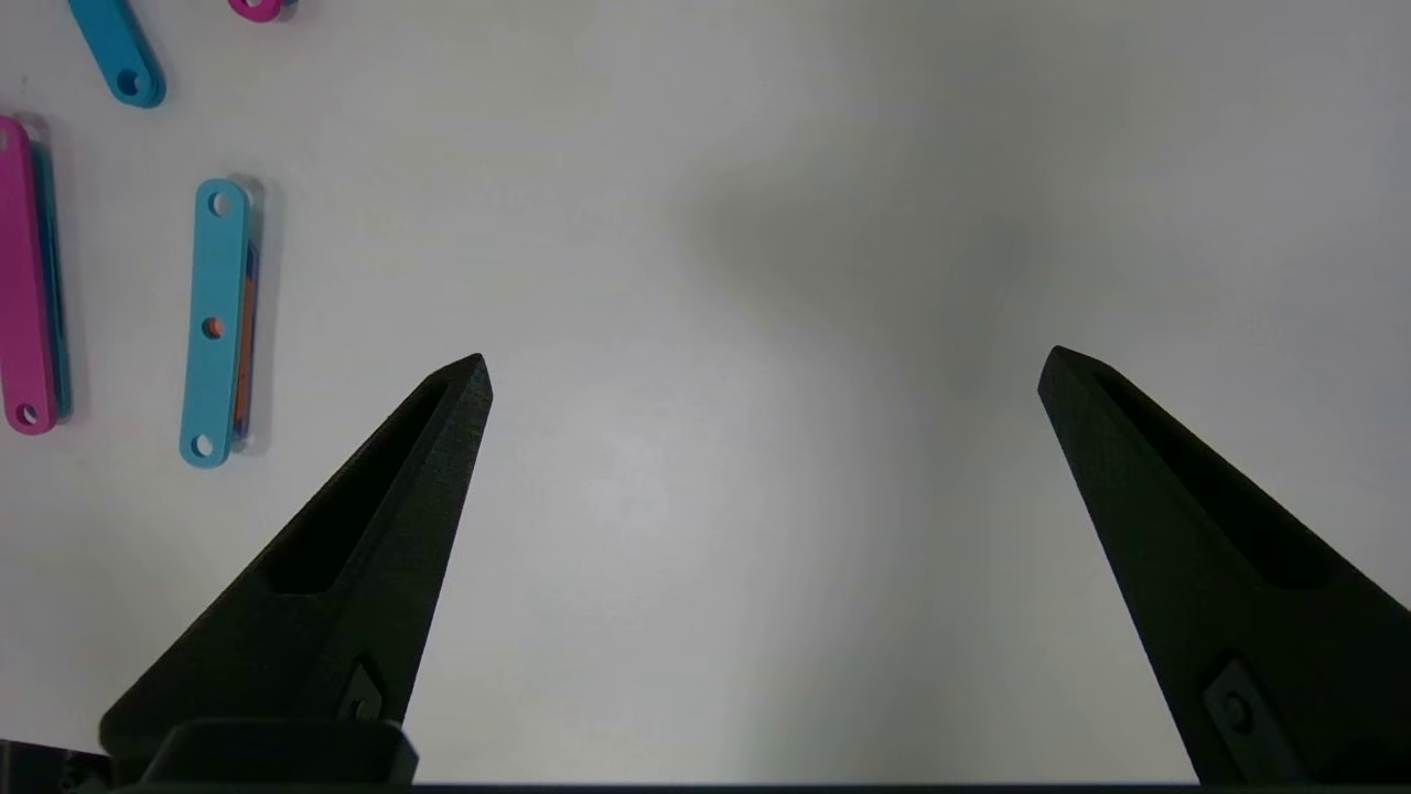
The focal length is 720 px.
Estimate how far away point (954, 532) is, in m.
0.299
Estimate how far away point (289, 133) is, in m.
0.290
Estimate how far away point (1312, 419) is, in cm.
28.5
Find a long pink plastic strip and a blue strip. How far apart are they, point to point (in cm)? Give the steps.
Long pink plastic strip: at (27, 365), depth ≈ 29.9 cm
Blue strip: at (223, 218), depth ≈ 28.4 cm
Difference across the image ≈ 10.9 cm
Depth difference = 29.9 - 28.4 = 1.5 cm
Distance = √(difference across the image² + depth difference²) = √(10.9² + 1.5²) = 11.0 cm
